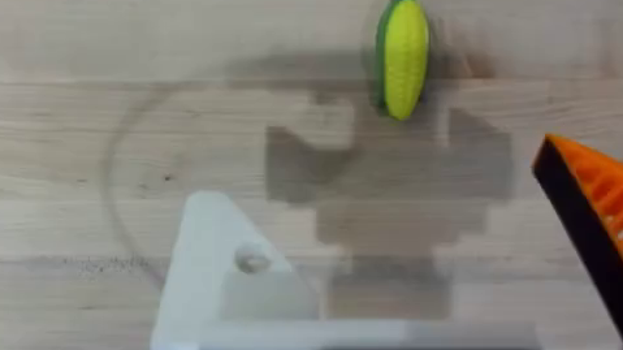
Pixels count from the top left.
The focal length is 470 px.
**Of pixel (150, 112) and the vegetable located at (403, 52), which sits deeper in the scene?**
pixel (150, 112)

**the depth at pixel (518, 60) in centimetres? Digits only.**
36.5

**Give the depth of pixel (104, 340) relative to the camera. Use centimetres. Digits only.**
37.9

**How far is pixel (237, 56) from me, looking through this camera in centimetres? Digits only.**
37.2

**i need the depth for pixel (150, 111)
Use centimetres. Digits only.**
37.4

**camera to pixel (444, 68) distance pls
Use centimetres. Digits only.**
36.7

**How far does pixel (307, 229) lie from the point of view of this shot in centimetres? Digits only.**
37.2

